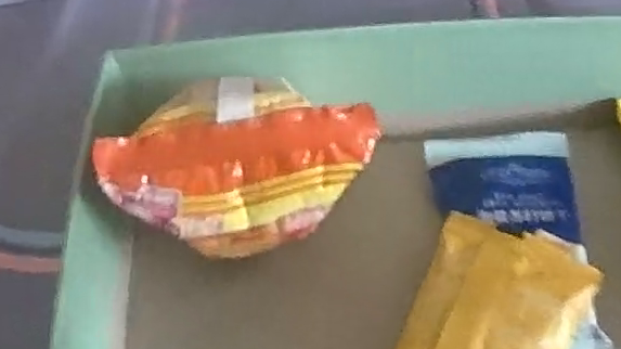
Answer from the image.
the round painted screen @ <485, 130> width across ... not visible
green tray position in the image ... <79, 288>
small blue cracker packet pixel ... <502, 191>
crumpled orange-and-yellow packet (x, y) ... <236, 175>
